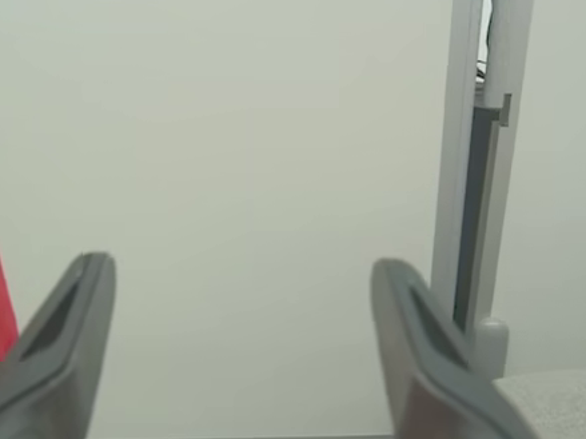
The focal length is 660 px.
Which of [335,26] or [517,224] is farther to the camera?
[517,224]

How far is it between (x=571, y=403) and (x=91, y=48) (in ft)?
1.737

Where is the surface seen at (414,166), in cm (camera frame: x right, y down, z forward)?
(12.8, -5.7, 70.9)

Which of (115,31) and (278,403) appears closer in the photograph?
(115,31)

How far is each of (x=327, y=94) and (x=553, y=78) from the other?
0.758ft

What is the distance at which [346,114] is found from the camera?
686 millimetres

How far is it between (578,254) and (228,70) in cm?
44.1

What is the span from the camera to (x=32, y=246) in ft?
2.325

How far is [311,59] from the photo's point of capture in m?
0.666

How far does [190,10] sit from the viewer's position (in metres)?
0.642

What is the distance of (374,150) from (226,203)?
0.552ft

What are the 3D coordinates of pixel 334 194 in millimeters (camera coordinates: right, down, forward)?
(43, -27, 713)

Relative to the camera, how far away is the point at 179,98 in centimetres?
66.9

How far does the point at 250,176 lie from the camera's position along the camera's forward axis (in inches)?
27.57

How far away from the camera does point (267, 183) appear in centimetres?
70.3

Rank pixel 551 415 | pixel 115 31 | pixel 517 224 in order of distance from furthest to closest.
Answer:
pixel 517 224, pixel 115 31, pixel 551 415

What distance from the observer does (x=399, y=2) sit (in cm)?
65.4

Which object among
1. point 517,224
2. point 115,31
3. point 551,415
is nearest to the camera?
point 551,415

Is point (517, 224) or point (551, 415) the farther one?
point (517, 224)

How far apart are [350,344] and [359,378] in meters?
0.048

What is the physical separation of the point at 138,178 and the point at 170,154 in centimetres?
4.4

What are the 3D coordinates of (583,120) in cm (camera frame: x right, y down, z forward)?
(30.3, -10.3, 70.2)

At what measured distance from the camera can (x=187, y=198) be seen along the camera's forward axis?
0.703 metres
